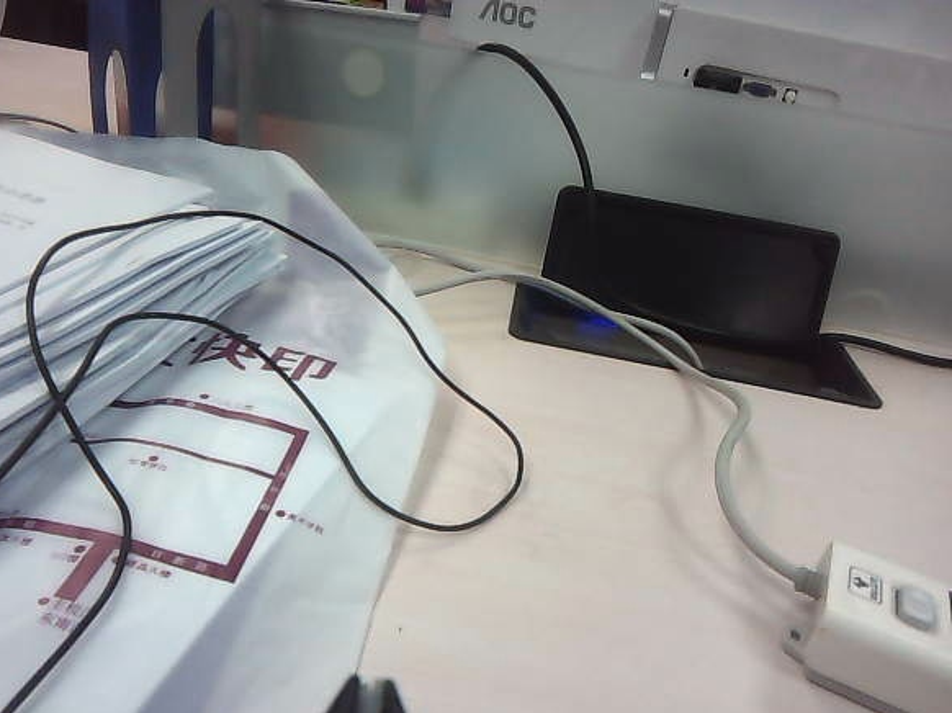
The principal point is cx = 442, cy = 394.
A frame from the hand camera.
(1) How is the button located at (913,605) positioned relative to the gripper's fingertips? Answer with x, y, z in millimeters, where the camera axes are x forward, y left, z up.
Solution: [194, -192, -44]
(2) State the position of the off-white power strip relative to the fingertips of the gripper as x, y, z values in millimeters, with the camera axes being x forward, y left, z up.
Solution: [181, -169, -55]
